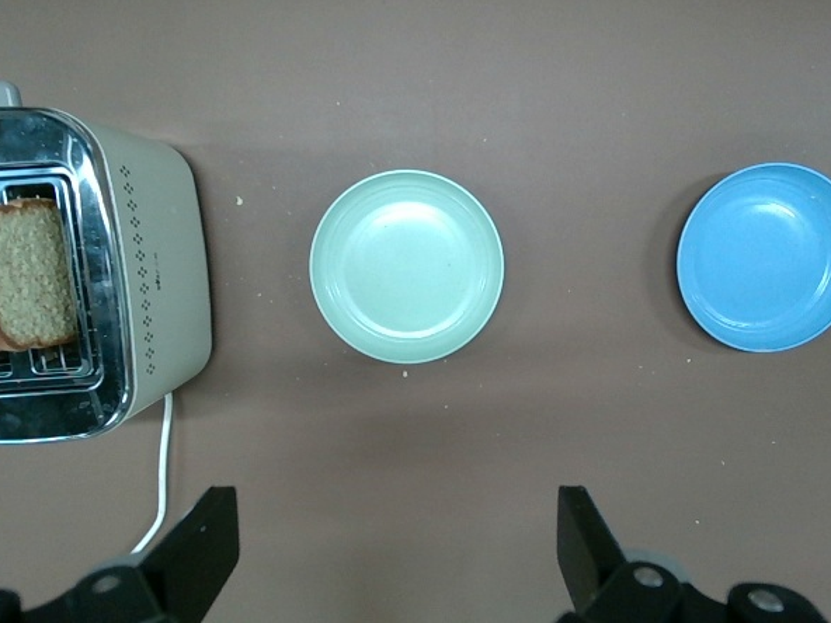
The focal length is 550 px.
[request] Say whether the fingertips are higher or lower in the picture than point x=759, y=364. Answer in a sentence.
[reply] The fingertips are lower in the picture.
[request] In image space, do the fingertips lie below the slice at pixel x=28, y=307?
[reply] Yes.
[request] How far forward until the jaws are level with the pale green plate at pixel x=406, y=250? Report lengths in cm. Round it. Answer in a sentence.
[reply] Along the tool axis, the pale green plate at pixel x=406, y=250 sits beyond the tool tip by 41 centimetres.
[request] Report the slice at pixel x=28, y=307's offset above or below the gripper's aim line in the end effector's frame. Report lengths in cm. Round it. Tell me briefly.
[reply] You'd move 3 centimetres up.
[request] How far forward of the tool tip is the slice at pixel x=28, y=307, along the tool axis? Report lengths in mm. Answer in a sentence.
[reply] The fingertips would come level with the slice at pixel x=28, y=307 after a forward move of 217 millimetres.
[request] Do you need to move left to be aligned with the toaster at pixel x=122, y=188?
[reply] Yes
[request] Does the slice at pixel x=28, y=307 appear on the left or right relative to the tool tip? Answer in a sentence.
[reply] Measured against the claw, the slice at pixel x=28, y=307 lies left.
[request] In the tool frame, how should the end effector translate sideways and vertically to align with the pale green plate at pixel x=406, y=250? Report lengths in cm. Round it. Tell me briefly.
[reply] It's 2 centimetres to the left and 7 centimetres up.
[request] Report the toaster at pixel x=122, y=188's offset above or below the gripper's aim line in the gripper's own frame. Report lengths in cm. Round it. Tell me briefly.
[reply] Move 12 centimetres up.
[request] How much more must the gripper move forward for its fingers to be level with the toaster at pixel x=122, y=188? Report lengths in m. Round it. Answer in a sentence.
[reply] Along the tool axis, the toaster at pixel x=122, y=188 sits beyond the tool tip by 0.26 metres.
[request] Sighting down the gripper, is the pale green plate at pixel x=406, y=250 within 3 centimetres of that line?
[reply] No
